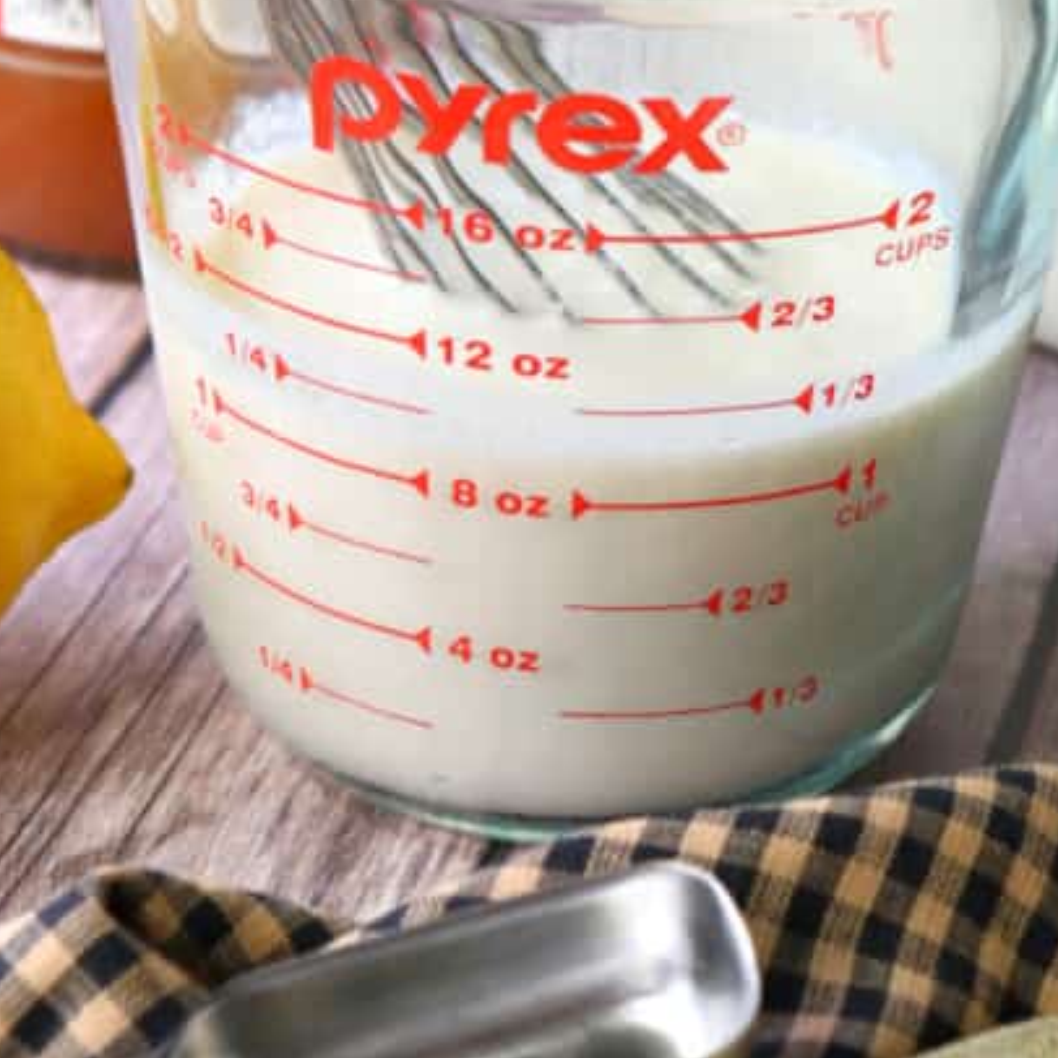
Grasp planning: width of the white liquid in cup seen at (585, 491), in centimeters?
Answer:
To grasp the white liquid in cup seen at (585, 491), the gripper must open about 9.0cm.
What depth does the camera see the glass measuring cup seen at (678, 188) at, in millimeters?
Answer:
The glass measuring cup seen at (678, 188) has a depth from the camera of 560mm.
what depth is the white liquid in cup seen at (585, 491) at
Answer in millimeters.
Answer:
The z-distance from the camera to the white liquid in cup seen at (585, 491) is 552mm.
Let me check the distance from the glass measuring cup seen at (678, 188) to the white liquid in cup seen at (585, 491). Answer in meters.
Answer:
Straight-line distance, the glass measuring cup seen at (678, 188) to the white liquid in cup seen at (585, 491): 0.035m.
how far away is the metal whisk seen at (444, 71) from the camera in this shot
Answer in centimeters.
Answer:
The camera is separated from the metal whisk seen at (444, 71) by 54.0cm.
